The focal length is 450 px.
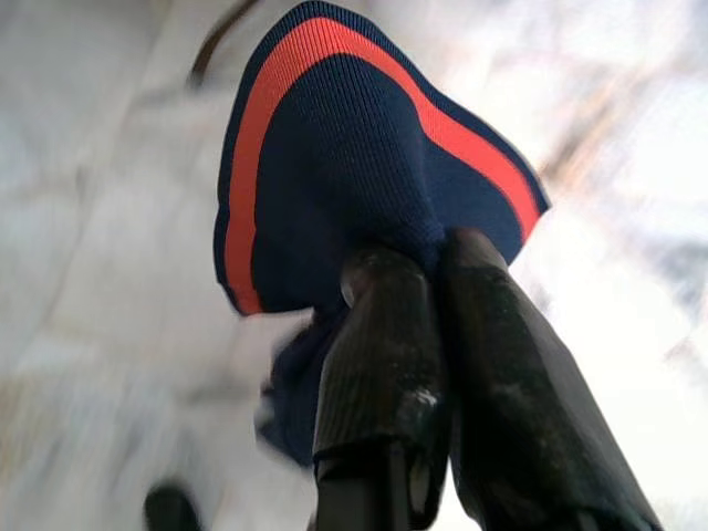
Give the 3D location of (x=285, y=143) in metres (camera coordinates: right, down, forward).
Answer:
(-0.016, -0.028, 0.106)

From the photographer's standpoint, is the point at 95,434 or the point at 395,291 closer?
the point at 395,291

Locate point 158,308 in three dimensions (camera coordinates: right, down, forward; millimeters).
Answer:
(-299, 74, 676)

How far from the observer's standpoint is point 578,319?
0.63m

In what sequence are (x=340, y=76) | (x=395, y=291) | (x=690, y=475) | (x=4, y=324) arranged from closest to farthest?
(x=395, y=291), (x=340, y=76), (x=690, y=475), (x=4, y=324)

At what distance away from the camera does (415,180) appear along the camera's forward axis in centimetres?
8.9

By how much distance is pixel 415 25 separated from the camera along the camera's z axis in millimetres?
815

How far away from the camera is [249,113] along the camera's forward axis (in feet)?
0.37

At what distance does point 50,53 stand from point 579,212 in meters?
0.98

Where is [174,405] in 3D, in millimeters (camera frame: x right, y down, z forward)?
(-256, 206, 628)

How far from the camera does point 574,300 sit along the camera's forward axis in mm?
642

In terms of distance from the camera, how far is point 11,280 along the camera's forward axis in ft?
2.42

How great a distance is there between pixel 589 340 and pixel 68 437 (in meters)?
0.75

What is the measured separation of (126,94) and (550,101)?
751 millimetres

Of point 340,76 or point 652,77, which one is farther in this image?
point 652,77

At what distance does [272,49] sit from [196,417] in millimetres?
617

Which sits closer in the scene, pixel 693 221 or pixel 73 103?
pixel 693 221

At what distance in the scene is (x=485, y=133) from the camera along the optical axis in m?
0.14

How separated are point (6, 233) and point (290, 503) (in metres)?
0.67

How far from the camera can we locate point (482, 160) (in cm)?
14.0

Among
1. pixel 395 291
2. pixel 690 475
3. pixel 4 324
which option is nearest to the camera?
pixel 395 291

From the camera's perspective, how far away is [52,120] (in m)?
0.81

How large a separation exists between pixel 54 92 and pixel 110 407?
23.26 inches
